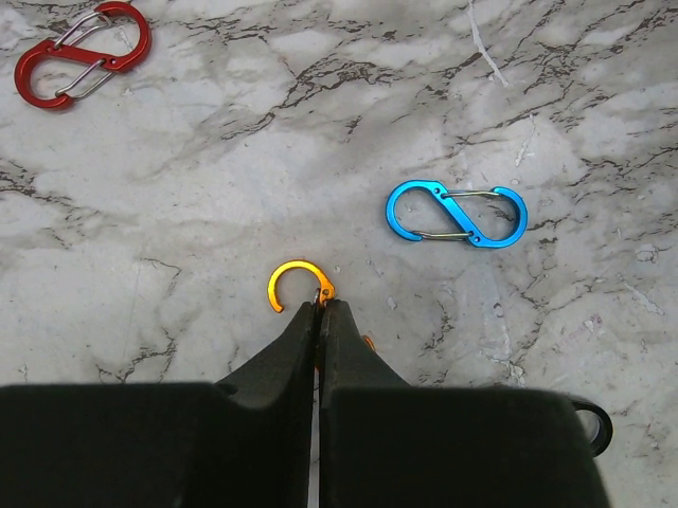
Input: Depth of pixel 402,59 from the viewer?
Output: Roughly 15.3 cm.
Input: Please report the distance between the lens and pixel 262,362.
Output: Roughly 8.9 cm.
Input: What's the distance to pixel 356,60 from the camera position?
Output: Roughly 15.3 cm.
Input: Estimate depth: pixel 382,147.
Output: Roughly 15.4 cm.
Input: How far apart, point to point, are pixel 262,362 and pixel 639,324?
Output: Roughly 14.7 cm.
